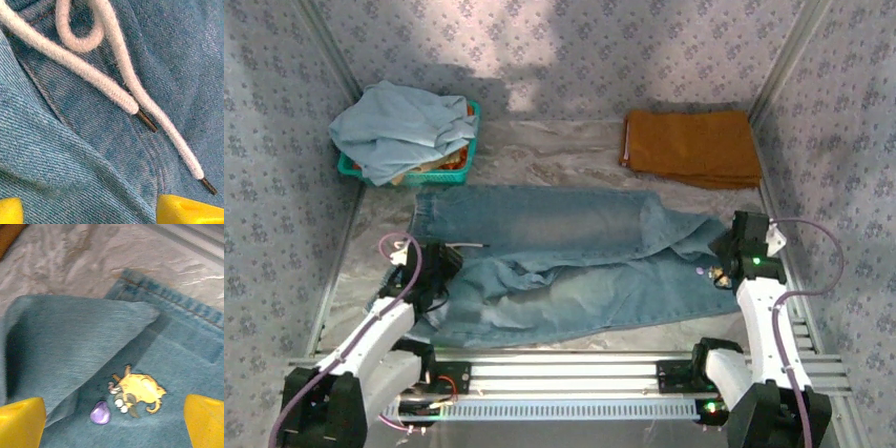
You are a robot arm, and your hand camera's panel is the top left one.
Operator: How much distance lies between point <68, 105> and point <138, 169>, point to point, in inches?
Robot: Looks like 2 inches.
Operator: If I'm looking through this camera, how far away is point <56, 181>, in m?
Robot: About 0.09 meters.
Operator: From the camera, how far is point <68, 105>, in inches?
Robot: Somewhere near 5 inches.
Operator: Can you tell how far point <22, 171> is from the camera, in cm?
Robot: The camera is 8 centimeters from point <22, 171>.
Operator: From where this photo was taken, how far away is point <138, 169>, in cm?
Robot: I'd estimate 14 centimeters.
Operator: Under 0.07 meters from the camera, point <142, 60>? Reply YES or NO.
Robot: NO
